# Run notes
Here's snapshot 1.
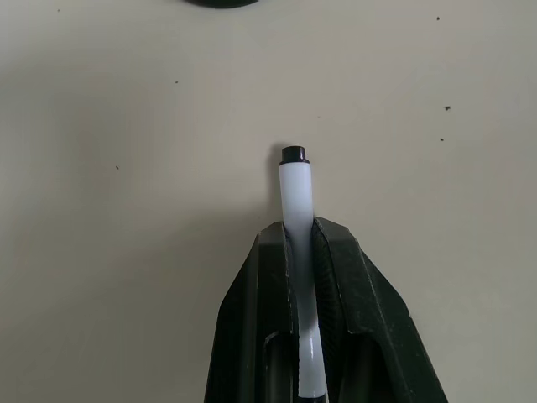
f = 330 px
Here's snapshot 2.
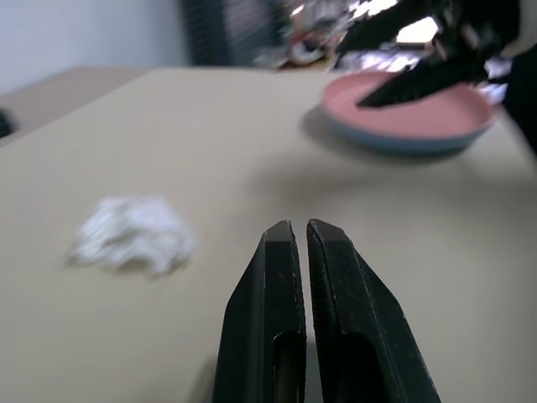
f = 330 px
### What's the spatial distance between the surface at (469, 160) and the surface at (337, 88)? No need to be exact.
Looks like 18 cm.

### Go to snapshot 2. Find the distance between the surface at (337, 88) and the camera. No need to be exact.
Around 42 cm.

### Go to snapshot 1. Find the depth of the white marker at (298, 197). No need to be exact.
10 cm.

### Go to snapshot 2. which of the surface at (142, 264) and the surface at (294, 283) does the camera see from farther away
The surface at (142, 264) is deeper.

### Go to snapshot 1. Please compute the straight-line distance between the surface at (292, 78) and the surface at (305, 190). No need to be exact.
My estimate is 4 cm.

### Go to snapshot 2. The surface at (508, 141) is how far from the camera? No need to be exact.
It's about 34 cm away.

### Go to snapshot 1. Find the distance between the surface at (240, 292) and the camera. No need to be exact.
Depth: 7 cm.

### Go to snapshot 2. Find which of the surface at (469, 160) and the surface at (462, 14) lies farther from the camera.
The surface at (469, 160), by depth.

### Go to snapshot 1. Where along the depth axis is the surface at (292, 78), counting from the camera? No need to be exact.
11 cm, roughly.

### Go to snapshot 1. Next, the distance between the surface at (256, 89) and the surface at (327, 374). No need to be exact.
Looks like 8 cm.

